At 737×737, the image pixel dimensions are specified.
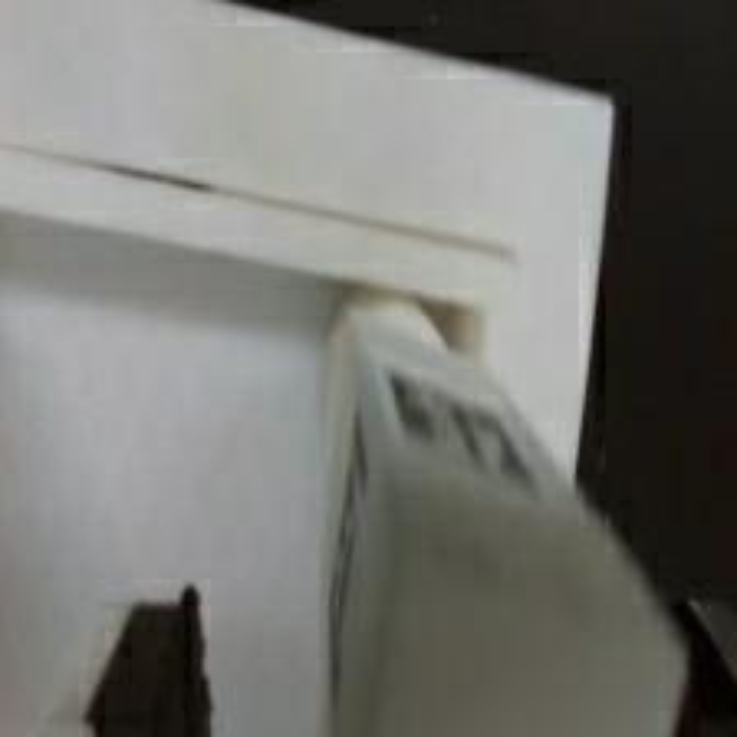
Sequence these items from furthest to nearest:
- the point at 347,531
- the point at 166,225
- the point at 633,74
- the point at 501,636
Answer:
the point at 633,74, the point at 166,225, the point at 347,531, the point at 501,636

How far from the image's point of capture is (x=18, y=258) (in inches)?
5.16

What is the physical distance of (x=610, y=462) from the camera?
0.538 feet

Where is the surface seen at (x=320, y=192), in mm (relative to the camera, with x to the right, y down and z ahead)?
(-12, -21, 114)

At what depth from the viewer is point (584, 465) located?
163mm

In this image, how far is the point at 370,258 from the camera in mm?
117

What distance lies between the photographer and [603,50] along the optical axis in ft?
0.48

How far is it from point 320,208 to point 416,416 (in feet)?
0.15

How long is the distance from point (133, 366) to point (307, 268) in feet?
0.18

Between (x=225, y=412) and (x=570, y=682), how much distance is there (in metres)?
0.10

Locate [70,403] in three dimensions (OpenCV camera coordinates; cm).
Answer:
(-8.0, 0.6, 13.8)

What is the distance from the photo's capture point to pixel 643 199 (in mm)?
153

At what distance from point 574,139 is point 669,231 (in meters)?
0.06

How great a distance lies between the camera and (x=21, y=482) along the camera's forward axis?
5.47 inches

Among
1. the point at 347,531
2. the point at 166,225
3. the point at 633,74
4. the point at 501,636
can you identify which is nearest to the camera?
the point at 501,636

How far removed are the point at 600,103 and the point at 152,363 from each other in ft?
0.39

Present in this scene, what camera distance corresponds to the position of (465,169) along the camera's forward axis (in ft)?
0.39

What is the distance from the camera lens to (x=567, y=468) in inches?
5.14

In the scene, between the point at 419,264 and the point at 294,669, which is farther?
the point at 294,669

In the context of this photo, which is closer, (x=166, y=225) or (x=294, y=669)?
(x=166, y=225)

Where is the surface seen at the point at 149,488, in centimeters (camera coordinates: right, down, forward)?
(-6.2, 2.0, 14.4)

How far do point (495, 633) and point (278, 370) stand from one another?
0.10 metres

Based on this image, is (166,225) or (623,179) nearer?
(166,225)
